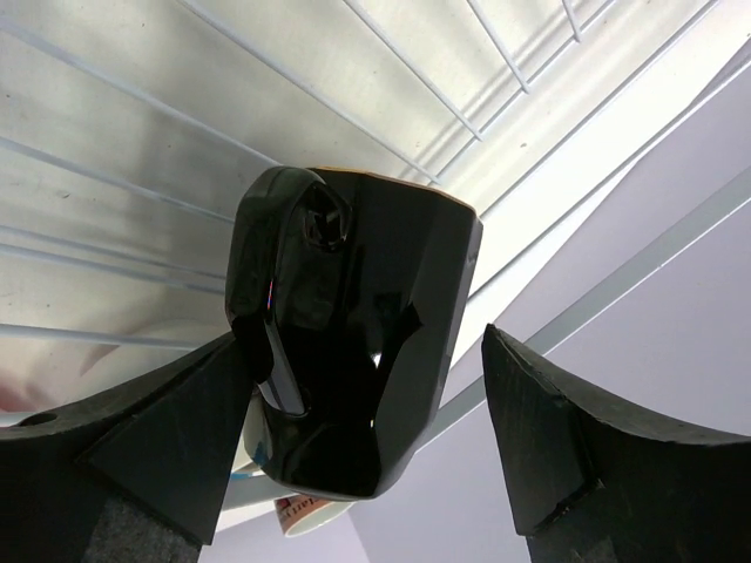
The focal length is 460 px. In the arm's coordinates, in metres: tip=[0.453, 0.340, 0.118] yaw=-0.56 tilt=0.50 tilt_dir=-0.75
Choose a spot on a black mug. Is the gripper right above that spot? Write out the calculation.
Black mug: pixel (352, 270)
Spot straight below the gripper: (368, 336)
Gap right in the image ~ 0.003 m
Gap up in the image ~ 0.016 m
Image right, in the arm's axes = (cos(yaw), sin(yaw)) = (cos(-0.56), sin(-0.56)) = (0.847, -0.531)
Image up, in the arm's axes = (-sin(yaw), cos(yaw)) = (0.531, 0.847)
Move = gap right * image right + gap up * image up = 0.003 * (0.847, -0.531) + 0.016 * (0.531, 0.847) = (0.011, 0.012) m
Goal = tip + move = (0.453, 0.340) + (0.011, 0.012) = (0.464, 0.352) m
Length of the move = sqrt(0.011**2 + 0.012**2) = 0.016 m
Lined up (within 0.02 m)? 0.016 < 0.02, so yes
